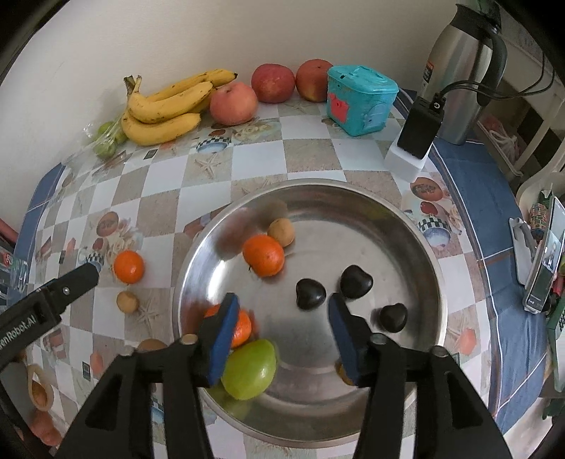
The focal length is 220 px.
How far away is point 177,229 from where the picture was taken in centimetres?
22.1

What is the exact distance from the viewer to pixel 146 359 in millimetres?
65

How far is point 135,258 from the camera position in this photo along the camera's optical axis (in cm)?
18.8

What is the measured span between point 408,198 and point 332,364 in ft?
0.65

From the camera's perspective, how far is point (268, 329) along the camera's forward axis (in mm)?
177

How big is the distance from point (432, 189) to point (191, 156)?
1.063ft

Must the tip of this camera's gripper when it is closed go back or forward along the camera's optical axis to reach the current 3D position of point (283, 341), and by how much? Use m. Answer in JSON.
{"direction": "forward", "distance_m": 0.043}

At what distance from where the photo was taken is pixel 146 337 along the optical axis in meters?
0.18

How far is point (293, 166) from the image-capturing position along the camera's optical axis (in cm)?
24.4

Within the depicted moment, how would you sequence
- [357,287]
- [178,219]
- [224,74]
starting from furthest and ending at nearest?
1. [224,74]
2. [178,219]
3. [357,287]

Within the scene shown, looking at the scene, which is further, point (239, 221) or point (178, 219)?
point (178, 219)

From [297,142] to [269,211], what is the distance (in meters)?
0.12

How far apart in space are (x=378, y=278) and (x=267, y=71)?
33.2cm

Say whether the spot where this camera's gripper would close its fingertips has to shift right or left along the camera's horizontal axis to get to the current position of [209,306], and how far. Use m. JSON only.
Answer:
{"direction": "left", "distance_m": 0.066}

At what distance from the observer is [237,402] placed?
137 millimetres

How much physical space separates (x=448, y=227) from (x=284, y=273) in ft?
0.66

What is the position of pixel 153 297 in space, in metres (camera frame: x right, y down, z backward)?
(-0.134, 0.058, -0.194)

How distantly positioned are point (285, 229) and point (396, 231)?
10.4 centimetres

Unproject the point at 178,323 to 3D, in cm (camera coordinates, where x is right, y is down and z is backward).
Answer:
(-8.3, 6.5, -15.2)

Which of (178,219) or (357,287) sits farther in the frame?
(178,219)

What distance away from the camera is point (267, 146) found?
260mm

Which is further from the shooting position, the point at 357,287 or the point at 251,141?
the point at 251,141

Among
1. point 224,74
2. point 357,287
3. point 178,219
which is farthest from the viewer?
point 224,74

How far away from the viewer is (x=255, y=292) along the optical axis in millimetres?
190

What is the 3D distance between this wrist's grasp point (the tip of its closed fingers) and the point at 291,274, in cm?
6.7

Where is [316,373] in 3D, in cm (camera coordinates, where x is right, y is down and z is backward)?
(3.0, 11.1, -15.9)

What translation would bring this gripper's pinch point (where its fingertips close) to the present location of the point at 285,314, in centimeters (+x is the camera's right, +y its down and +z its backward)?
(0.2, 2.6, -5.3)
